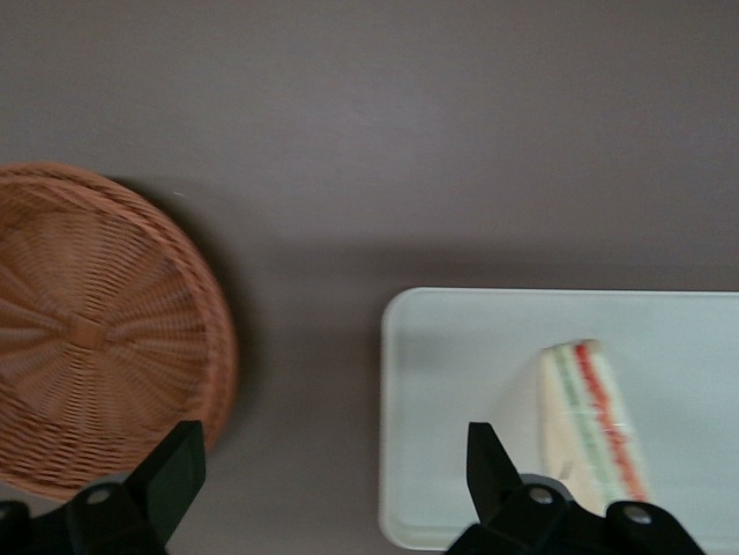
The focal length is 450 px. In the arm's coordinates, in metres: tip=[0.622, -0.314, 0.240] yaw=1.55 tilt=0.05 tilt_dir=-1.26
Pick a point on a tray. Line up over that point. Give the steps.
Tray: at (462, 335)
Going straight down, the gripper lands at: (371, 293)
Offset right in the picture ≈ 0.081 m
Offset up in the picture ≈ -0.038 m
Picture right, in the arm's axes = (cos(yaw), sin(yaw)) = (cos(1.55), sin(1.55)) = (0.021, 1.000)
Picture up, in the arm's axes = (-sin(yaw), cos(yaw)) = (-1.000, 0.021)
Move = offset right × picture right + offset up × picture up = 0.081 × (0.021, 1.000) + (-0.038) × (-1.000, 0.021) = (0.040, 0.080) m
New position = tip + move = (0.622, -0.314) + (0.040, 0.080) = (0.662, -0.234) m
Length of the move = √(0.040² + 0.080²) = 0.089 m
Already lined up (within 0.02 m)? 0.089 ≥ 0.02, so no
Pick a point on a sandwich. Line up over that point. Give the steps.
Sandwich: at (589, 422)
Going straight down, the gripper lands at: (371, 293)
Offset right in the picture ≈ 0.175 m
Offset up in the picture ≈ -0.092 m
Picture right, in the arm's axes = (cos(yaw), sin(yaw)) = (cos(1.55), sin(1.55)) = (0.021, 1.000)
Picture up, in the arm's axes = (-sin(yaw), cos(yaw)) = (-1.000, 0.021)
Move = offset right × picture right + offset up × picture up = 0.175 × (0.021, 1.000) + (-0.092) × (-1.000, 0.021) = (0.096, 0.173) m
New position = tip + move = (0.622, -0.314) + (0.096, 0.173) = (0.718, -0.141) m
Length of the move = √(0.096² + 0.173²) = 0.198 m
Already lined up (within 0.02 m)? 0.198 ≥ 0.02, so no
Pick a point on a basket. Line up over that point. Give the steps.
Basket: at (91, 335)
Going straight down, the gripper lands at: (371, 293)
Offset right in the picture ≈ -0.255 m
Offset up in the picture ≈ -0.038 m
Picture right, in the arm's axes = (cos(yaw), sin(yaw)) = (cos(1.55), sin(1.55)) = (0.021, 1.000)
Picture up, in the arm's axes = (-sin(yaw), cos(yaw)) = (-1.000, 0.021)
Move = offset right × picture right + offset up × picture up = -0.255 × (0.021, 1.000) + (-0.038) × (-1.000, 0.021) = (0.033, -0.256) m
New position = tip + move = (0.622, -0.314) + (0.033, -0.256) = (0.655, -0.570) m
Length of the move = √(0.033² + (-0.256)²) = 0.258 m
Already lined up (within 0.02 m)? 0.258 ≥ 0.02, so no
